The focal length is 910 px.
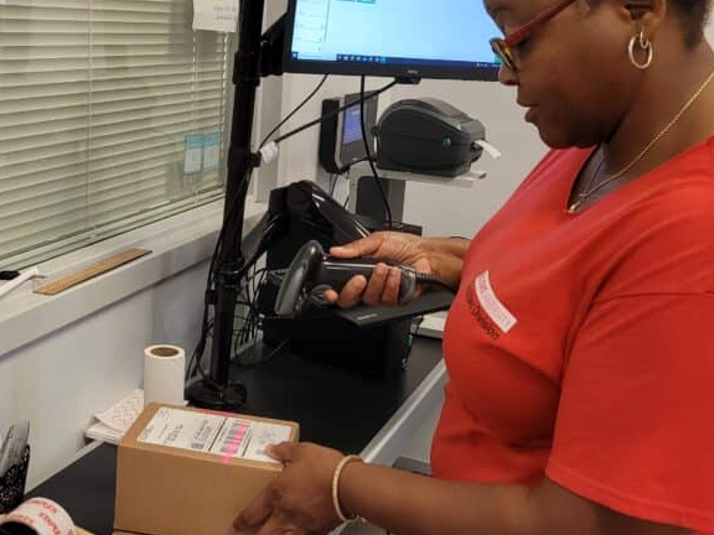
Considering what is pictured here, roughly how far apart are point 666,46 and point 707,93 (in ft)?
0.19

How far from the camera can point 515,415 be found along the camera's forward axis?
908mm

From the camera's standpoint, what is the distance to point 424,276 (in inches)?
55.1

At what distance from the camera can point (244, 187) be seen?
5.03ft

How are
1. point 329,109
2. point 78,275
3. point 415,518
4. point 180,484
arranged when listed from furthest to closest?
point 329,109 → point 78,275 → point 180,484 → point 415,518

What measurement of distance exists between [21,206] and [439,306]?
0.69m

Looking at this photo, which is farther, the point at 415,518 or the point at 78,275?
the point at 78,275

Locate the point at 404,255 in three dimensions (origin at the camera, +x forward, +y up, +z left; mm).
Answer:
(1475, 19, -74)

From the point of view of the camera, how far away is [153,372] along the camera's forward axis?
1435mm

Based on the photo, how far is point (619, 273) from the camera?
78 centimetres

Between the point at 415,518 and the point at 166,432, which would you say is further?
the point at 166,432

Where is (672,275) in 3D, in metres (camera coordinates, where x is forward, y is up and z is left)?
(0.74, -0.01, -0.24)

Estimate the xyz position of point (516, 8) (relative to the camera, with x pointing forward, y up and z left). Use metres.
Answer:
(0.85, 0.24, -0.14)

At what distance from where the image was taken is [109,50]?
5.23 feet

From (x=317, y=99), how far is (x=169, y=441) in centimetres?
128

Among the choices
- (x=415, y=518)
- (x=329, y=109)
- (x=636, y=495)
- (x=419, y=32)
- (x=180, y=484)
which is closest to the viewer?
(x=636, y=495)

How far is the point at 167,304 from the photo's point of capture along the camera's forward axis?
5.57 feet

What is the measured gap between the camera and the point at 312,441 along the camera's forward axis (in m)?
1.48

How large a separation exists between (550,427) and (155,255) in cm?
90

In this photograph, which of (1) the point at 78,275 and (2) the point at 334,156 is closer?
(1) the point at 78,275

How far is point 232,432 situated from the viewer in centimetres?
113

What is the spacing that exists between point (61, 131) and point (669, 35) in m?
1.03

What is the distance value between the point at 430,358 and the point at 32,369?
887 mm
